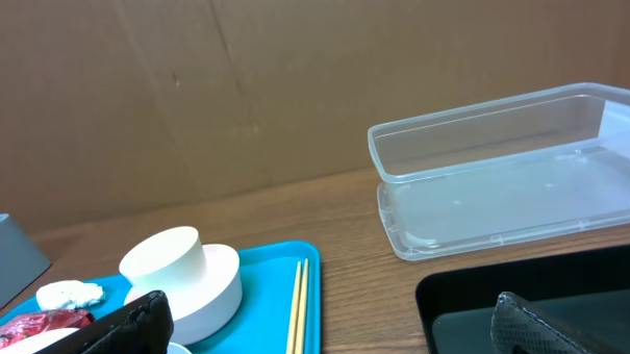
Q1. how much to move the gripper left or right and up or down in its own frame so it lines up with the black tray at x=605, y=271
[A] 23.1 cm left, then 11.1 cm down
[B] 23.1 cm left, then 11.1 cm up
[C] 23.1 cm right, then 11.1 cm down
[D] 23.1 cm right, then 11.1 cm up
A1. C

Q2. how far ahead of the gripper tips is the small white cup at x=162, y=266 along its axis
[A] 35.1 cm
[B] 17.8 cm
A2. B

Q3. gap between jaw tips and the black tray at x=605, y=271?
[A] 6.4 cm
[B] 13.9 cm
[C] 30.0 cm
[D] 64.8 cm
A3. C

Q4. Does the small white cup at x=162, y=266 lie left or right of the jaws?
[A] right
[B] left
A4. B

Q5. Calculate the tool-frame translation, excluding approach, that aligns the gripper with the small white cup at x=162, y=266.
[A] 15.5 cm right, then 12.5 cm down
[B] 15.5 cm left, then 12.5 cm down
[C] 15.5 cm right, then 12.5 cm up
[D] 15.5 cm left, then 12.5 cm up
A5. B

